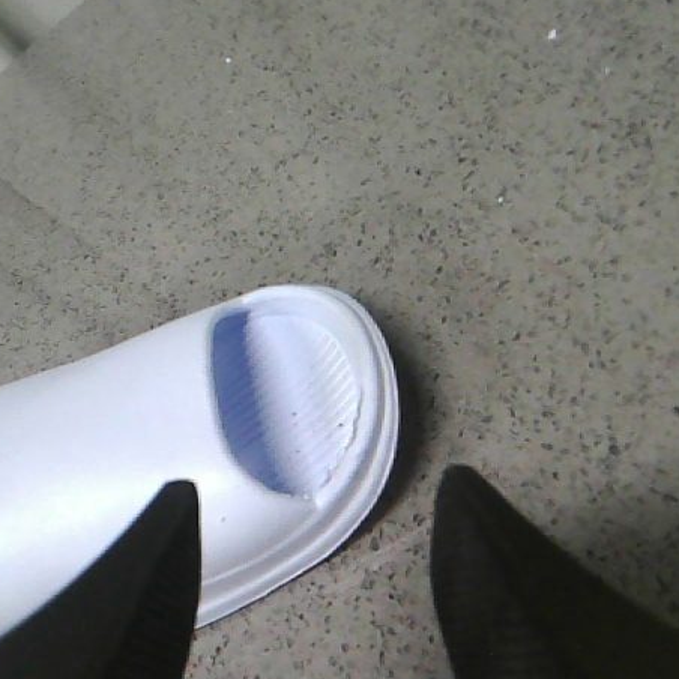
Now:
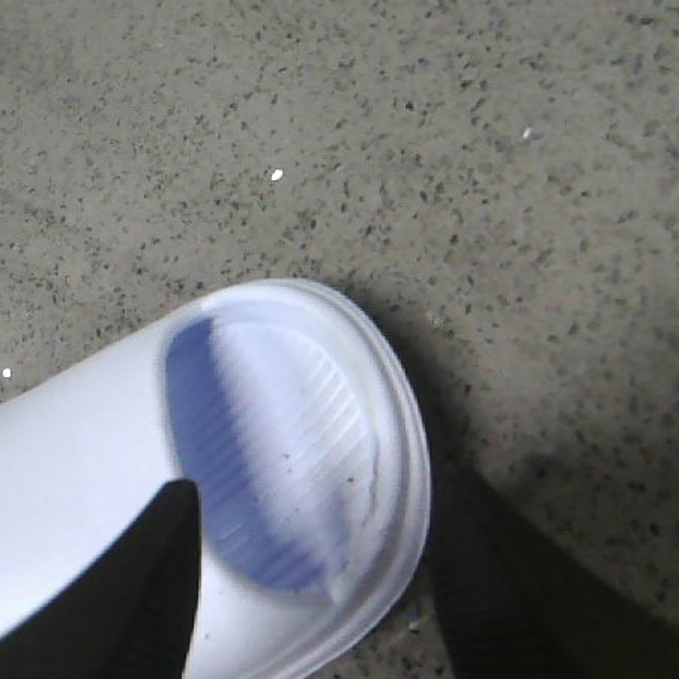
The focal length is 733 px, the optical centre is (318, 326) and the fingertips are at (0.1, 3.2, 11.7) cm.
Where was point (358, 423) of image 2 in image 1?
[350, 385]
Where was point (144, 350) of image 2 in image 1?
[197, 326]
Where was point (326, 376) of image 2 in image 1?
[331, 353]
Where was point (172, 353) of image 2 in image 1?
[217, 333]
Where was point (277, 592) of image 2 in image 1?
[278, 494]
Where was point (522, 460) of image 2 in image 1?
[469, 427]
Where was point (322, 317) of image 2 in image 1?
[334, 309]
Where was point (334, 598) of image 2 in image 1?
[318, 505]
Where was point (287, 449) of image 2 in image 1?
[296, 409]
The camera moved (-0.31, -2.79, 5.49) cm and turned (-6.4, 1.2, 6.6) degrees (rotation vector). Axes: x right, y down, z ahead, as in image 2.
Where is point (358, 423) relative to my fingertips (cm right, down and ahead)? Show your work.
Same point in image 1: (350, 385)
Lens distortion: small
Without the rotation = (350, 385) rotated by (6.4, -1.2, -6.6) degrees = (336, 300)
Disparity in y = 300 - 423 = -123 px
Pixels from centre = 300 - 326 = -26 px
Depth = (focal length * move down - pixels from centre * move ahead) / disparity = (733 * (-2.79) - (-26) * 5.49) / (-123) = (-2045.07 - (-142.74)) / (-123) = -1902.33 / (-123) = 15.5 cm
Right of the camera = (x - centre x) * depth / focal length = (358 - 318) * 15.5 / 733 = 0.8 cm
Down from the camera = (y - centre y) * depth / focal length = (423 - 326) * 15.5 / 733 = 2.1 cm
From the fingertips = (right, down, depth) - fingertips = (0.8, 2.1, 15.5) - (0.1, 3.2, 11.7) = (0.7, -1.1, 3.8) cm
Would closing now pinch that exact spot? no
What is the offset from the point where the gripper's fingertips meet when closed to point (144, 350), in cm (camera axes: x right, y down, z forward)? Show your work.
Same point in image 1: (197, 326)
Lens distortion: small
Without the rotation = (197, 326) rotated by (6.4, -1.2, -6.6) degrees = (177, 259)
Disparity in y = 259 - 350 = -91 px
Pixels from centre = 259 - 326 = -67 px
Depth = (focal length * move down - pixels from centre * move ahead) / disparity = (733 * (-2.79) - (-67) * 5.49) / (-91) = (-2045.07 - (-367.83)) / (-91) = -1677.24 / (-91) = 18.4 cm
Right of the camera = (x - centre x) * depth / focal length = (144 - 318) * 18.4 / 733 = -4.4 cm
Down from the camera = (y - centre y) * depth / focal length = (350 - 326) * 18.4 / 733 = 0.6 cm
From the fingertips = (right, down, depth) - fingertips = (-4.4, 0.6, 18.4) - (0.1, 3.2, 11.7) = (-4.5, -2.6, 6.7) cm
Would closing now pinch that exact spot? no
